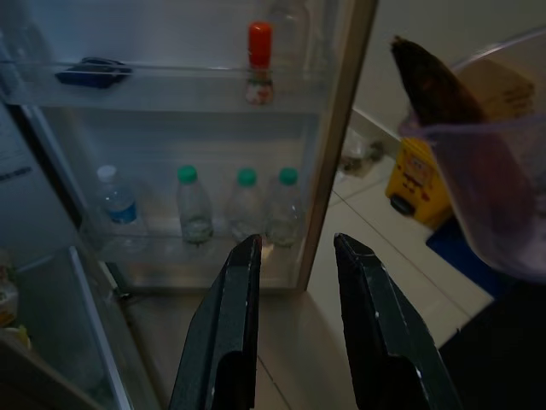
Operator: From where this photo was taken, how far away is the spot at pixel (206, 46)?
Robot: 0.421 m.
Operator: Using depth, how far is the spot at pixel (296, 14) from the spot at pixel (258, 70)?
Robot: 0.073 m.
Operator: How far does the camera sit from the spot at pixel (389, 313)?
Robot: 0.072 m.
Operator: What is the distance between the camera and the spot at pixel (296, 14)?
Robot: 0.372 m.
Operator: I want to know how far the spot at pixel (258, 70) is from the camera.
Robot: 0.378 m.
